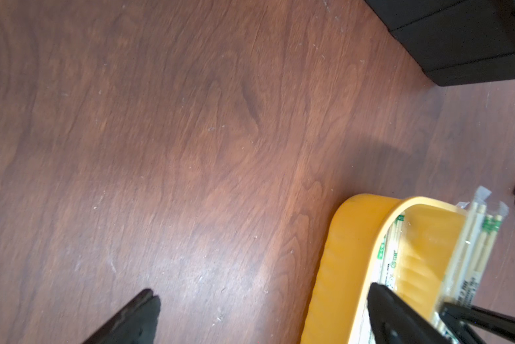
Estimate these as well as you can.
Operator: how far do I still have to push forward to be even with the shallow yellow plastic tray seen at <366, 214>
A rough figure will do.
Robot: 10 cm
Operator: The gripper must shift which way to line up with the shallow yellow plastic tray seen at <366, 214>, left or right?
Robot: right
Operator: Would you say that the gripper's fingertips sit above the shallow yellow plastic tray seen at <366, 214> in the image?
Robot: no
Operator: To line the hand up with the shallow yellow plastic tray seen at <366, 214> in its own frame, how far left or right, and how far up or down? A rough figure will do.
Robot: 9 cm right, 4 cm down
